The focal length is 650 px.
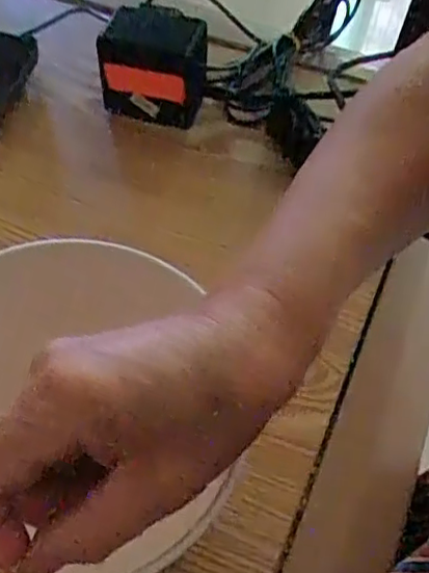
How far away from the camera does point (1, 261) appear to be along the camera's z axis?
0.30m

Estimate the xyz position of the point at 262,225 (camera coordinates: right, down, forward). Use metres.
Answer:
(0.036, -0.046, 0.510)

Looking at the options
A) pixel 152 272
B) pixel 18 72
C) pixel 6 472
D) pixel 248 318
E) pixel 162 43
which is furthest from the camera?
pixel 18 72

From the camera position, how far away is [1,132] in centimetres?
53.5

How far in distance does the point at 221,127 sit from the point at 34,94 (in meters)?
0.17

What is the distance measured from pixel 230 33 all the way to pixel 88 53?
0.13 m

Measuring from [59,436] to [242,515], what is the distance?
0.674 ft

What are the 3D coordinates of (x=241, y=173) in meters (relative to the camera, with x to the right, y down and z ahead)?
(0.020, -0.087, 0.516)

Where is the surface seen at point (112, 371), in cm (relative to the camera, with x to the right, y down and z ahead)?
(-3.2, 2.7, 20.1)

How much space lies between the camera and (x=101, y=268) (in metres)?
0.32

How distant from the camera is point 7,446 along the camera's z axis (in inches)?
7.64

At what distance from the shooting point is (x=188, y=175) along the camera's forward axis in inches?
20.77

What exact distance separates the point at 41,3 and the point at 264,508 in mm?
522

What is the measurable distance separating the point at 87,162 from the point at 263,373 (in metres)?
0.37

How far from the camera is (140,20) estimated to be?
50.2cm

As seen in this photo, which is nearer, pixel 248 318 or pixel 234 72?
pixel 248 318

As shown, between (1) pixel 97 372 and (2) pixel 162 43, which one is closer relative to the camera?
(1) pixel 97 372

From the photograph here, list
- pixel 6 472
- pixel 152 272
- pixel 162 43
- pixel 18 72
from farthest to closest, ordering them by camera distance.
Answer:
1. pixel 18 72
2. pixel 162 43
3. pixel 152 272
4. pixel 6 472

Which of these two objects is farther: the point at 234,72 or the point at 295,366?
the point at 234,72

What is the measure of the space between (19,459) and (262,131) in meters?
0.41

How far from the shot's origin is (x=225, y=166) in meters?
0.52

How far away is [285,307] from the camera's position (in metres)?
0.23

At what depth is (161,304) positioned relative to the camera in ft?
1.06
